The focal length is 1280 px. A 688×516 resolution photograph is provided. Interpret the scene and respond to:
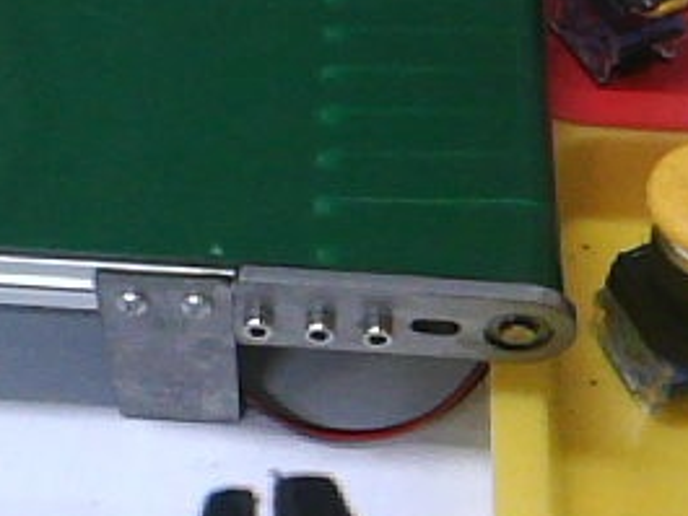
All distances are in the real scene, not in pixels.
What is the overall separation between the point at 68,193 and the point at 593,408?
0.158 meters

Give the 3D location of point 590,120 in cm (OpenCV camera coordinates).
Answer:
(7.3, -4.1, 38.7)

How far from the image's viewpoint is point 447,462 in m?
0.354

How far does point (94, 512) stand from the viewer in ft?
1.114

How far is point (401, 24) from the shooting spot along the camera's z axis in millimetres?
350

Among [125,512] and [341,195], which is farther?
[125,512]

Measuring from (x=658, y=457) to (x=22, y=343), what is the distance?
0.181 m

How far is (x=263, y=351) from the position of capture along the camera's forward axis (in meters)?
0.370

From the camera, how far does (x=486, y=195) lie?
31.8 centimetres

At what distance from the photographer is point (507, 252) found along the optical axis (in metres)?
0.308

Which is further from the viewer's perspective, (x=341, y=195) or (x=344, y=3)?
(x=344, y=3)

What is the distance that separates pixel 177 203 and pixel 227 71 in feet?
0.150

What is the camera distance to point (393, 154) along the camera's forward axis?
0.324m

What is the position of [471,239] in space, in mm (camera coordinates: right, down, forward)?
(30, -4, 310)

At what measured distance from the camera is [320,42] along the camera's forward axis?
0.345 metres

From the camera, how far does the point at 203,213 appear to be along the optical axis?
309mm

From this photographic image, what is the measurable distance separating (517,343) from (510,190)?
3.8cm

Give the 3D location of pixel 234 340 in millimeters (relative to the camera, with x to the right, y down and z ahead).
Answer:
(-27, 21, 319)

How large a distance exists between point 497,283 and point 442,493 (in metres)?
0.075

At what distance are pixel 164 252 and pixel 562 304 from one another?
3.72 inches
